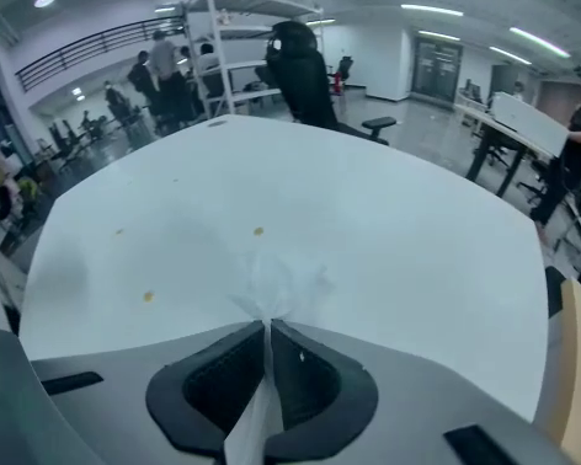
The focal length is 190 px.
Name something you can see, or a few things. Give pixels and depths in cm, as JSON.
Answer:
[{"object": "white tissue", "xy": [277, 279], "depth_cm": 13.5}]

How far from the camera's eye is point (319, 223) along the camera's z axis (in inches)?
6.92

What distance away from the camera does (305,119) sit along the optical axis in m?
0.902

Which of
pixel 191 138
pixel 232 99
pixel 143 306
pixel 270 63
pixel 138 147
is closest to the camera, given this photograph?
pixel 143 306

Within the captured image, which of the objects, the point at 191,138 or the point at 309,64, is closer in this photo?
the point at 191,138

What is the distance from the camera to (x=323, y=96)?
0.727 meters

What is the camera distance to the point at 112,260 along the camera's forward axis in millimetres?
145

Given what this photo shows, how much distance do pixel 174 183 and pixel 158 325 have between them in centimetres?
21.0

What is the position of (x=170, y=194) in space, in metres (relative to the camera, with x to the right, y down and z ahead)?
(-0.163, -0.052, 0.221)

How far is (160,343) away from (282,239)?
0.132 m

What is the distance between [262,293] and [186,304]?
0.192 ft

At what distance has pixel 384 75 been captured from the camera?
13.728ft

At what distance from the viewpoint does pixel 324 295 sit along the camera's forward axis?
131mm

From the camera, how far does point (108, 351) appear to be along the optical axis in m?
0.094

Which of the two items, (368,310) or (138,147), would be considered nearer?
(368,310)

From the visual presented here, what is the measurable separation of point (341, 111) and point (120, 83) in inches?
169.53

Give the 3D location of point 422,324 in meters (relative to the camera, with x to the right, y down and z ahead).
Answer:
(0.093, 0.062, 0.109)

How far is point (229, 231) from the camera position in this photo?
0.558 ft
